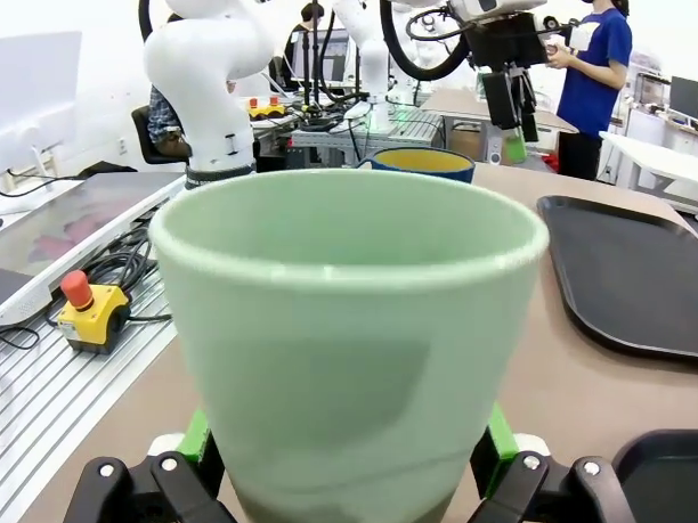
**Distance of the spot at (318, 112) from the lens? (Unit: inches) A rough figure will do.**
78

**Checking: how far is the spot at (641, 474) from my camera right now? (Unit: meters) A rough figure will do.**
0.17

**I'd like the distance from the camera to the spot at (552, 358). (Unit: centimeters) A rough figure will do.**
28

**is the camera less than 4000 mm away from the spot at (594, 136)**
yes

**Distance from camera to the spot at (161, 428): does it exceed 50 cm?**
no

